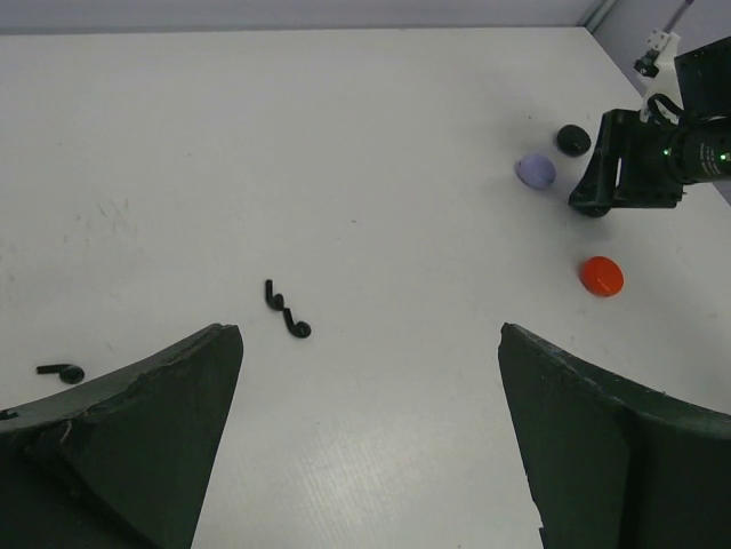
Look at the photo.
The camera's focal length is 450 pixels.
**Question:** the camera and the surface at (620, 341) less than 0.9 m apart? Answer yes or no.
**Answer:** Yes.

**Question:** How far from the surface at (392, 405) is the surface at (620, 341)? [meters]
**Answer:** I get 0.29 m.

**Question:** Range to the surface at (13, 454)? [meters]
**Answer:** Somewhere near 0.06 m.

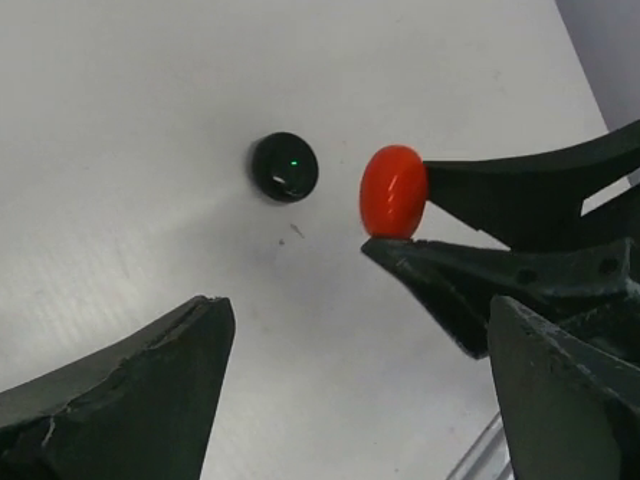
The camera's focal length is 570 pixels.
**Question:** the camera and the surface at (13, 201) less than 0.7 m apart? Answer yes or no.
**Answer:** Yes.

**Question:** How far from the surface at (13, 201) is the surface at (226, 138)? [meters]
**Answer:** I get 0.13 m.

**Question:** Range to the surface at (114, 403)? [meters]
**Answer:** Somewhere near 0.08 m.

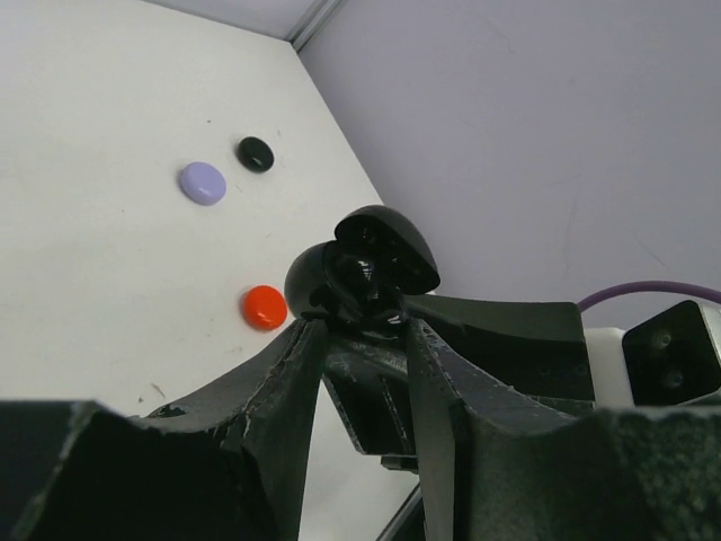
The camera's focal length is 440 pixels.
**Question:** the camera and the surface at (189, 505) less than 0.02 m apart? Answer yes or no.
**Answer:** No.

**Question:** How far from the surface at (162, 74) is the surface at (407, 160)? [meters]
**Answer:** I get 0.40 m.

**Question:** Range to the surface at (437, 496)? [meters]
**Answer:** Somewhere near 0.09 m.

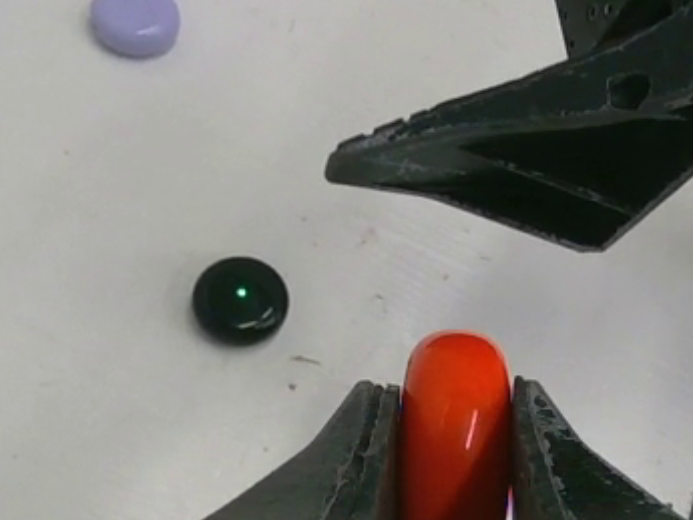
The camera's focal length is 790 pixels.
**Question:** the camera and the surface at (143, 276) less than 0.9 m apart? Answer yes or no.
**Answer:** Yes.

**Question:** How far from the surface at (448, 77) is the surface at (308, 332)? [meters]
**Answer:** I get 0.21 m.

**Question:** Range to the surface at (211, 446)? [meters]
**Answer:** Somewhere near 0.39 m.

